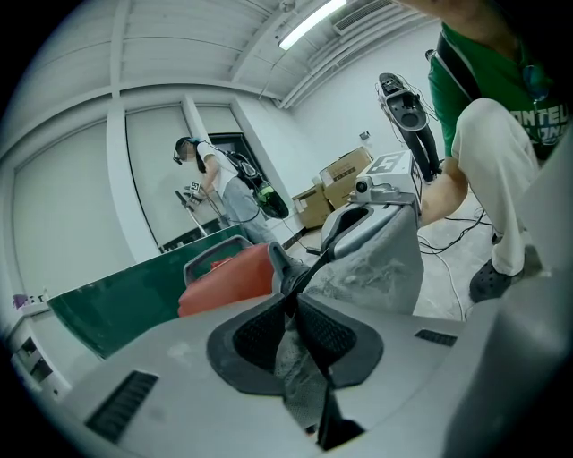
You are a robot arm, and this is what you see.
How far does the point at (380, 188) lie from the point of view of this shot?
~0.16 m
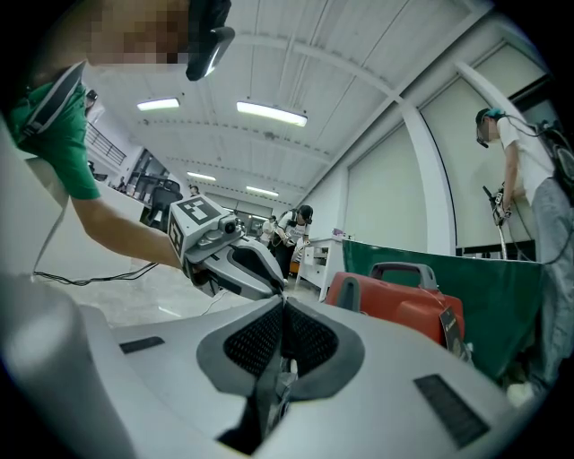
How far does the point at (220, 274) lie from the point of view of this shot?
~0.16 m
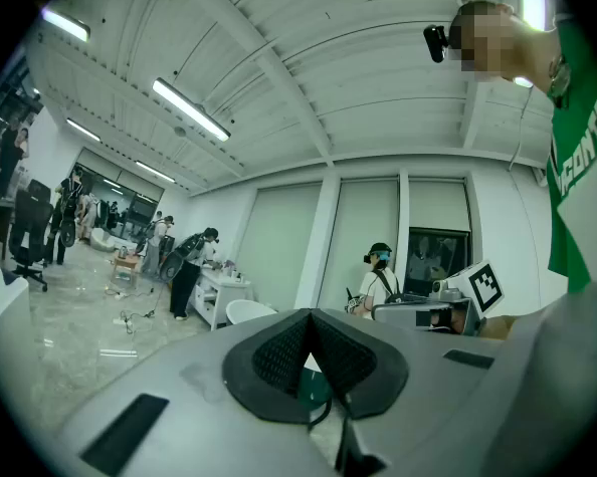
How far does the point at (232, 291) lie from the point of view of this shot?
~1.99 m
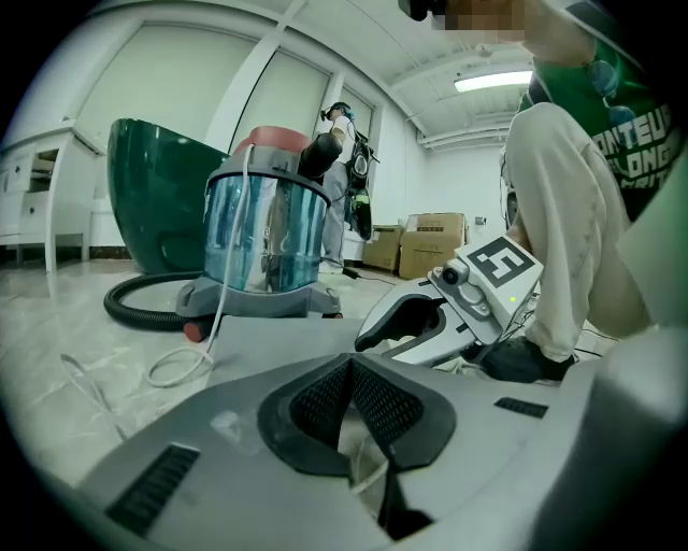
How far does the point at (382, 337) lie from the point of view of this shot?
~0.16 m
